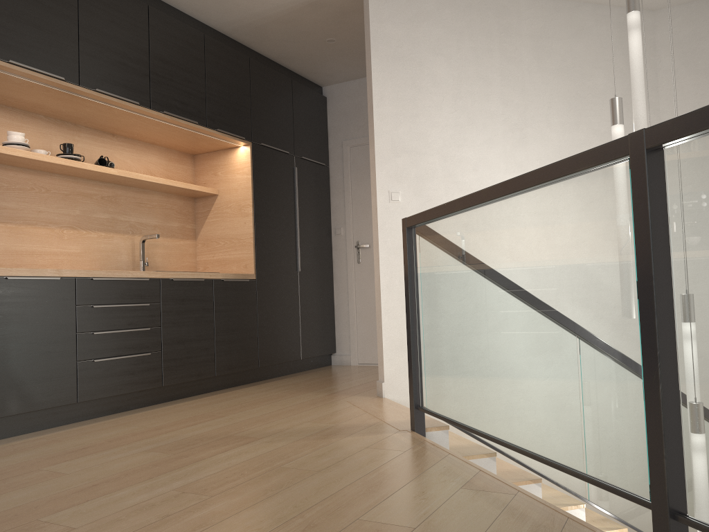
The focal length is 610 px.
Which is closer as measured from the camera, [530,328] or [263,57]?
[530,328]

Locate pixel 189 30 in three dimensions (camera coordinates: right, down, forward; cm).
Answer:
(-116, -166, 433)

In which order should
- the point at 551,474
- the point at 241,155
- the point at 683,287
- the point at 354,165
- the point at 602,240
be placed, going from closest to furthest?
the point at 683,287 < the point at 602,240 < the point at 551,474 < the point at 241,155 < the point at 354,165

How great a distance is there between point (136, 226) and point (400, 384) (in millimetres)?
2282

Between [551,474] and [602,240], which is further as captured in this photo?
[551,474]

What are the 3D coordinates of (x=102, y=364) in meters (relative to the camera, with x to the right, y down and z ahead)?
(-1.45, 0.57, 3.53)

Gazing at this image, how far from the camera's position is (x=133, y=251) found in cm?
453

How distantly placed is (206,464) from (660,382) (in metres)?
1.71

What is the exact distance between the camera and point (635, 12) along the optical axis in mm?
2933

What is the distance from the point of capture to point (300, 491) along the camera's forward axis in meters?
2.03

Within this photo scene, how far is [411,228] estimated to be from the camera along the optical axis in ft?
9.53

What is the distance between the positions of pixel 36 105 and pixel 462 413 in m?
3.12

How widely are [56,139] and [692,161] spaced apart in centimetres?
384

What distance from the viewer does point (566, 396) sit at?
1.78 m

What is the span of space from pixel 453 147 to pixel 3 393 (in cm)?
296

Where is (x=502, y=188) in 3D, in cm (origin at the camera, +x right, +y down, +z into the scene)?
(49, -26, 205)

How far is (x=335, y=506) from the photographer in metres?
1.87

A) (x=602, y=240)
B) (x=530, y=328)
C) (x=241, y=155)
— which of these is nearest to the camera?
(x=602, y=240)

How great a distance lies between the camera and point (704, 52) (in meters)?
4.45

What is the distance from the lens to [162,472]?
7.65 ft

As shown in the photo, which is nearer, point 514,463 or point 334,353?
point 514,463

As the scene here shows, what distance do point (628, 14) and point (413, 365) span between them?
1974mm

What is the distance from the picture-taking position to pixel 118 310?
12.0 feet
